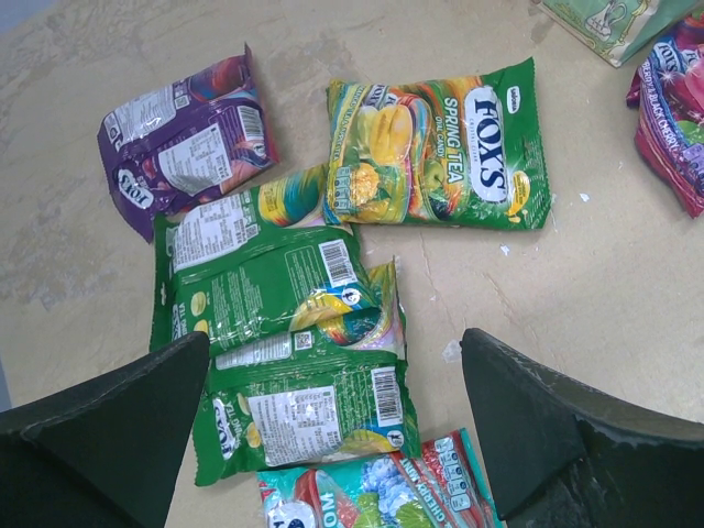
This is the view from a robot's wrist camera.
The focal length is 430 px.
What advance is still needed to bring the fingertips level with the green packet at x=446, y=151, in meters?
About 0.190 meters.

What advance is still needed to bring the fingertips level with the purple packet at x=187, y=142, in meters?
About 0.232 meters.

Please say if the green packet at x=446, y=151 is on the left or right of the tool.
Right.

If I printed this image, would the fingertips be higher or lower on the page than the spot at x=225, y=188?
Lower.

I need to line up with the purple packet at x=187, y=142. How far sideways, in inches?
5.1 inches left.

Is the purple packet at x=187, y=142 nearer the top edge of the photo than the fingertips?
Yes.

